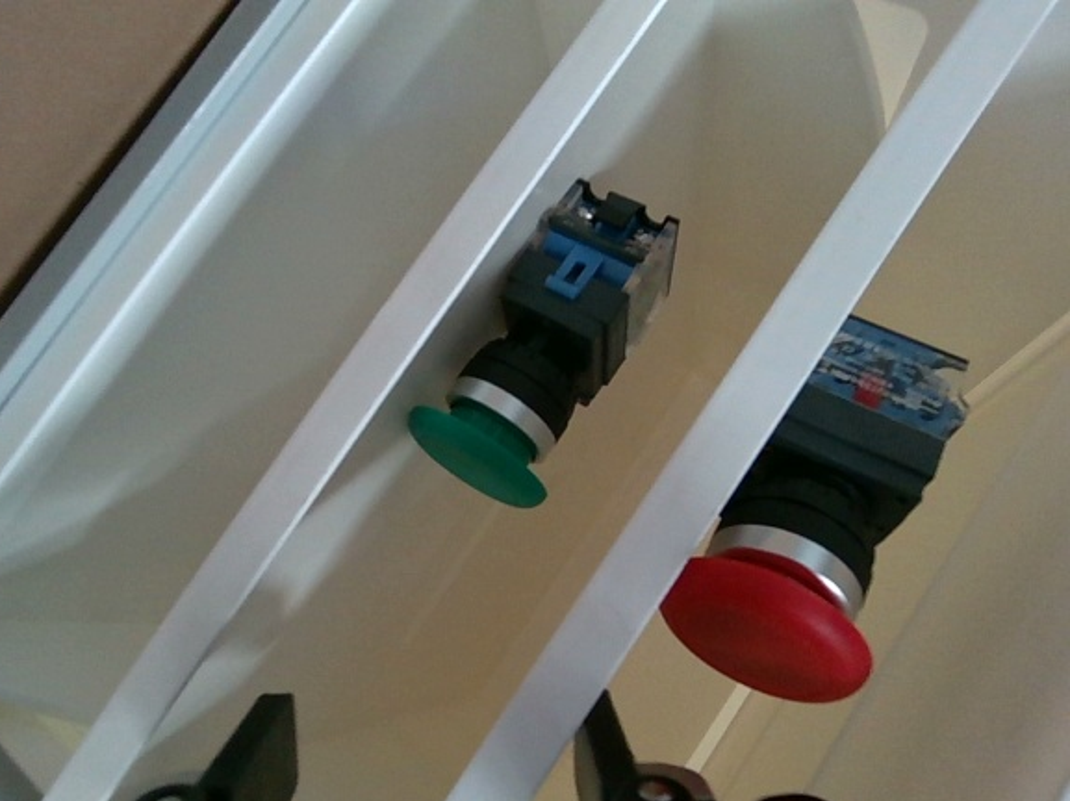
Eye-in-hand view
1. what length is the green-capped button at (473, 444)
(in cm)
Approx. 3.5 cm
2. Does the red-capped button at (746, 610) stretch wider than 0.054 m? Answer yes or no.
No
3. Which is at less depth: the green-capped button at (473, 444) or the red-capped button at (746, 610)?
The red-capped button
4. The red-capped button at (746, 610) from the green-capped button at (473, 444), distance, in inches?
Approx. 2.7 in
